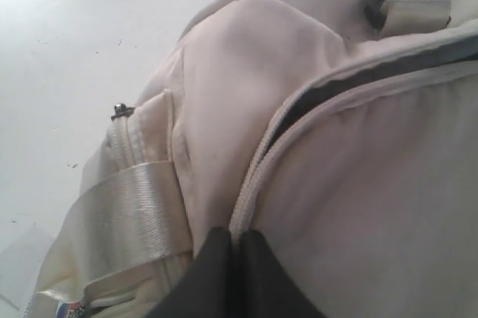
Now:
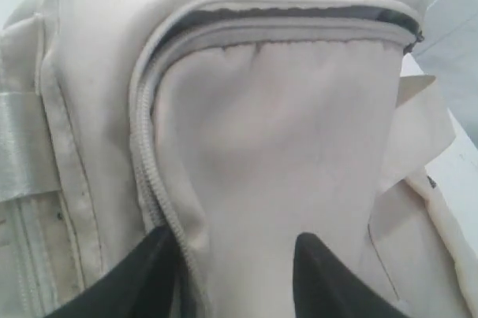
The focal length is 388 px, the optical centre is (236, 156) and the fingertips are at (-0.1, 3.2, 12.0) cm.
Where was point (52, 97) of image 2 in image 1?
[182, 163]
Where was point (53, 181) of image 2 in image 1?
[189, 240]
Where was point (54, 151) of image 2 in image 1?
[187, 212]
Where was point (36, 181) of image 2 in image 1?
[175, 241]
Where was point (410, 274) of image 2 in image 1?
out of view
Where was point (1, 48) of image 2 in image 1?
[141, 122]
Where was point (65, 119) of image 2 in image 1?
[193, 183]
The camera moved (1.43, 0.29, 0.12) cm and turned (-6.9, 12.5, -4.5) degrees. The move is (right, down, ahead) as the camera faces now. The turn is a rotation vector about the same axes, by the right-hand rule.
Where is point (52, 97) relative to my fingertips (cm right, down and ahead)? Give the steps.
In image 1: (182, 163)
Lens distortion: small
With the camera's turn undone = (182, 163) rotated by (6.9, -12.5, 4.5) degrees = (92, 107)
Disparity in x = 92 - 52 = 40 px
Pixels from centre = 92 - 236 = -144 px
Depth = (focal length * move right - pixels from centre * move ahead) / disparity = (388 * 1.43 - (-144) * 0.12) / 40 = (554.84 - (-17.28)) / 40 = 572.12 / 40 = 14.3 cm
Right of the camera = (x - centre x) * depth / focal length = (52 - 236) * 14.3 / 388 = -6.8 cm
Down from the camera = (y - centre y) * depth / focal length = (97 - 156) * 14.3 / 388 = -2.2 cm
Offset = (right, down, depth) - fingertips = (-6.8, -2.2, 14.3) - (-0.1, 3.2, 12.0) = (-6.7, -5.4, 2.3) cm
Between the fingers? no
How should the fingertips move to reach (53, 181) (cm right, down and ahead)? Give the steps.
In image 1: (189, 240)
Lens distortion: small
With the camera's turn undone = (189, 240) rotated by (6.9, -12.5, 4.5) degrees = (96, 188)
Disparity in x = 96 - 53 = 43 px
Pixels from centre = 96 - 236 = -140 px
Depth = (focal length * move right - pixels from centre * move ahead) / disparity = (388 * 1.43 - (-140) * 0.12) / 43 = (554.84 - (-16.8)) / 43 = 571.64 / 43 = 13.3 cm
Right of the camera = (x - centre x) * depth / focal length = (53 - 236) * 13.3 / 388 = -6.3 cm
Down from the camera = (y - centre y) * depth / focal length = (181 - 156) * 13.3 / 388 = 0.9 cm
Offset = (right, down, depth) - fingertips = (-6.3, 0.9, 13.3) - (-0.1, 3.2, 12.0) = (-6.2, -2.3, 1.3) cm
Between the fingers? no
